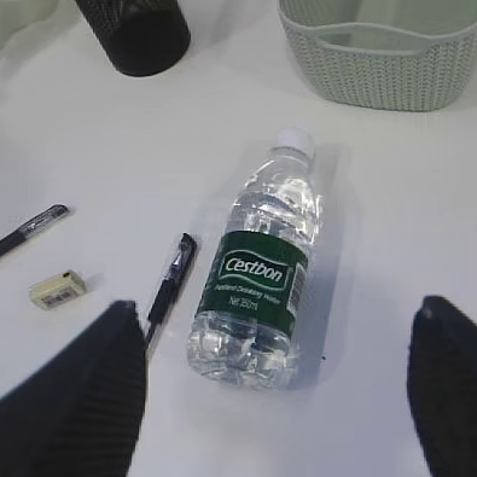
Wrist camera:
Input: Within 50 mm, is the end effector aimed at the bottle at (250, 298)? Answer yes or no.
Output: no
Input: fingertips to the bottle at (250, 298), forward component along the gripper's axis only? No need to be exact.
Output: 19 cm
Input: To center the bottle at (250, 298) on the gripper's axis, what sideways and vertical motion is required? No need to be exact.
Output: left 1 cm, then down 12 cm
